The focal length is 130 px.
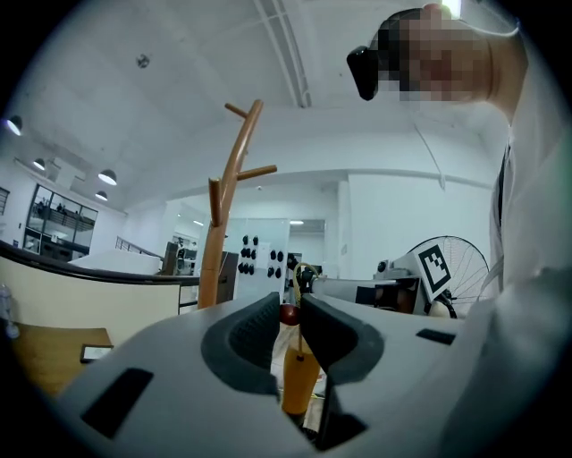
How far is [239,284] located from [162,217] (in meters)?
2.552

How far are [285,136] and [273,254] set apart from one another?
2.552 metres

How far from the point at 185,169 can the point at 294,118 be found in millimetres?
2178

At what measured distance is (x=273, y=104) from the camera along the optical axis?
176.8cm

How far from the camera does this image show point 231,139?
1.930 metres

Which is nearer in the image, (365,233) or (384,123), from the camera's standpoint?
(365,233)

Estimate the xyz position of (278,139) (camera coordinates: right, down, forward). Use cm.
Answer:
(-10.7, -116.2, 160.3)

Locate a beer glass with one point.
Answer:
(298, 380)

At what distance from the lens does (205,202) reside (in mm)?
3548

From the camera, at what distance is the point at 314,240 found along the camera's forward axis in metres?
4.364

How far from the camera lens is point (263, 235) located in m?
3.510

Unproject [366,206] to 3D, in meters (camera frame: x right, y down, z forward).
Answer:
(0.721, -0.187, 1.105)

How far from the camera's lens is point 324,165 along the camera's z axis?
4.200ft

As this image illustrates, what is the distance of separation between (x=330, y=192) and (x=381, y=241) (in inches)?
98.64

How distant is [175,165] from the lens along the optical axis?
238.4 cm

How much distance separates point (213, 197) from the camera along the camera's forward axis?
18.2 centimetres

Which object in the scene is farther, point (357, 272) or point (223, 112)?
point (223, 112)

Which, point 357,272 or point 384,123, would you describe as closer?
point 357,272
